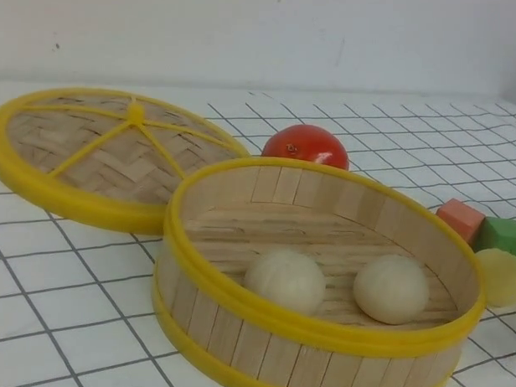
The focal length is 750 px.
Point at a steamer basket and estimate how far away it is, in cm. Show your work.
Location: (334, 366)
Edges: (165, 241), (464, 340)
Size in pixels = √((464 − 165)² + (340 − 241)²) = 315 px
Real size ≈ 19.3 cm
Depth = focal length × real size ÷ size in pixels = 750 × 19.3 ÷ 315 = 46.0 cm
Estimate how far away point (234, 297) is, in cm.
42.8
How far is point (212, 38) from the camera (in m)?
0.814
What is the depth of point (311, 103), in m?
0.905
